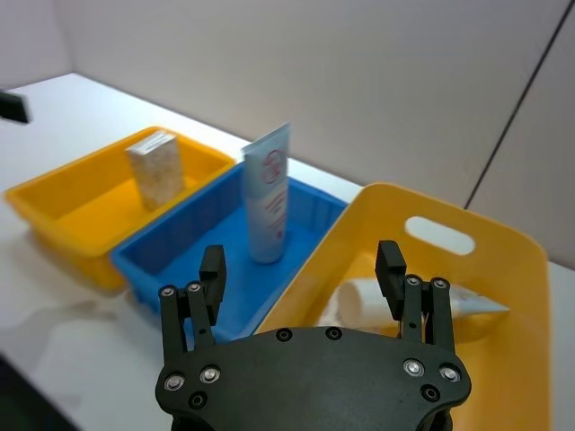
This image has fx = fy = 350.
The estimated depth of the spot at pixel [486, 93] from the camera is 42 cm.
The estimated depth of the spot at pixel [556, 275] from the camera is 48 cm.
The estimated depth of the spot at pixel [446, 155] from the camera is 50 cm.
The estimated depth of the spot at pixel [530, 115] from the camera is 41 cm.
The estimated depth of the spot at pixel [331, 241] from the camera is 36 cm.
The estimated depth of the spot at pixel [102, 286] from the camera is 42 cm.
